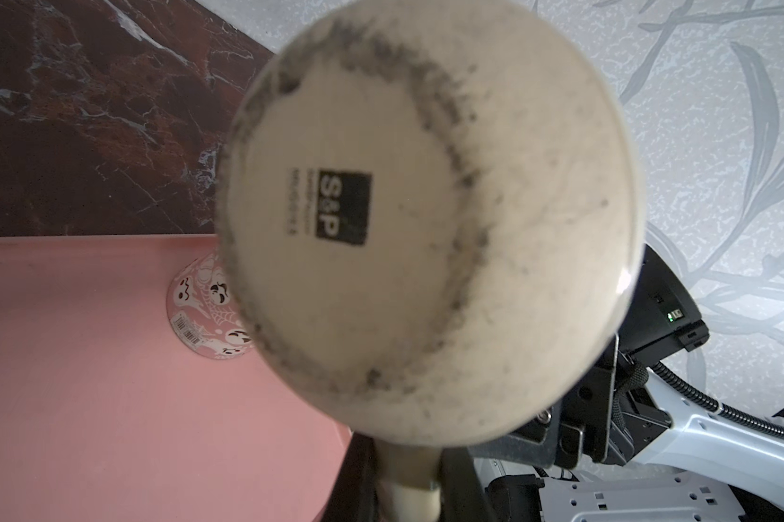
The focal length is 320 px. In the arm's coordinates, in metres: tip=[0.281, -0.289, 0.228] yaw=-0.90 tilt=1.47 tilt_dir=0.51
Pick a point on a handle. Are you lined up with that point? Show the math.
Handle: at (407, 496)
Going straight down, the gripper lands: below the picture
Offset right in the picture ~ -0.016 m
Offset up in the picture ~ -0.020 m (measured in the arm's xy plane; from this camera angle, the point appears above the landing spot)
Picture right, in the arm's axes = (cos(yaw), sin(yaw)) = (cos(-0.90), sin(-0.90)) = (0.622, -0.783)
Picture up, in the arm's axes = (-sin(yaw), cos(yaw)) = (0.783, 0.622)
Move = offset right * picture right + offset up * picture up = -0.016 * (0.622, -0.783) + (-0.020) * (0.783, 0.622) = (-0.026, 0.000) m
Target = tip + move = (0.281, -0.289) + (-0.026, 0.000) = (0.255, -0.289) m
Distance to move = sqrt((-0.026)**2 + 0.000**2) = 0.026 m
Lined up (within 0.02 m)? 0.026 >= 0.02, so no
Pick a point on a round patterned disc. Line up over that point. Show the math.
Round patterned disc: at (201, 308)
Going straight down, the gripper lands: below the picture
Offset right in the picture ~ -0.026 m
Offset up in the picture ~ 0.120 m
Picture right, in the arm's axes = (cos(yaw), sin(yaw)) = (cos(-0.90), sin(-0.90)) = (0.622, -0.783)
Picture up, in the arm's axes = (-sin(yaw), cos(yaw)) = (0.783, 0.622)
Move = offset right * picture right + offset up * picture up = -0.026 * (0.622, -0.783) + 0.120 * (0.783, 0.622) = (0.078, 0.095) m
Target = tip + move = (0.281, -0.289) + (0.078, 0.095) = (0.359, -0.194) m
Distance to move = sqrt(0.078**2 + 0.095**2) = 0.123 m
Lined up before the move (within 0.02 m)? 0.123 >= 0.02, so no
